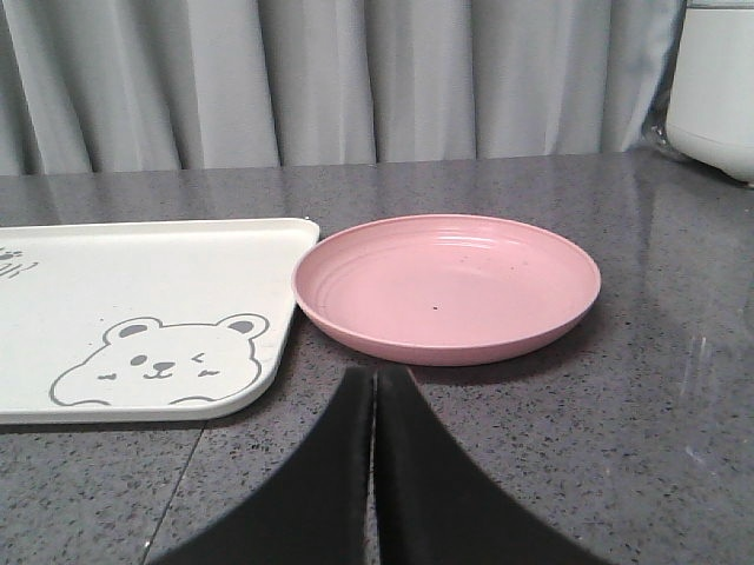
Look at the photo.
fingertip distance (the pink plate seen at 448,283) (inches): 12
